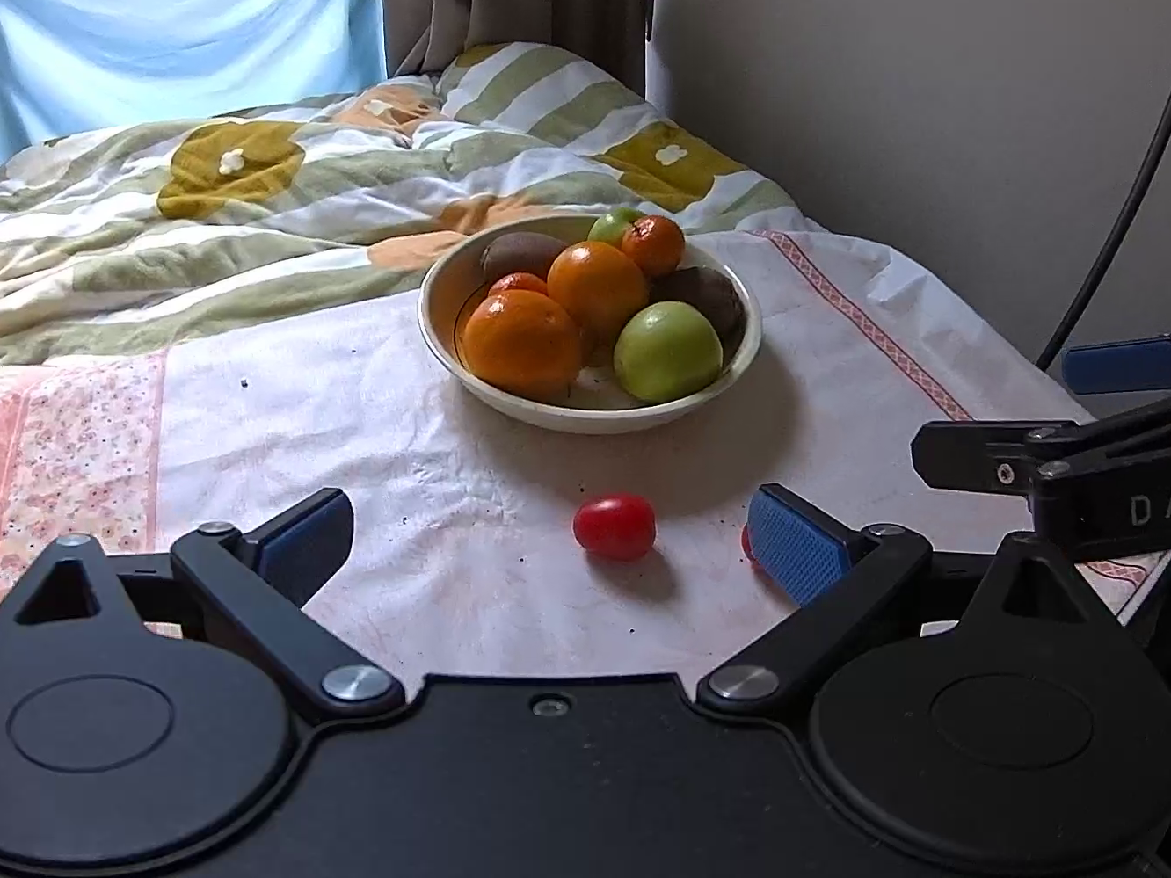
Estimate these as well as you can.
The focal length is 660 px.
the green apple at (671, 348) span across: 2.2 inches.
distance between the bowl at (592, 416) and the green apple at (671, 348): 2.2 inches.
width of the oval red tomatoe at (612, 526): 1.4 inches.
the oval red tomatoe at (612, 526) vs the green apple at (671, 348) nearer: The oval red tomatoe.
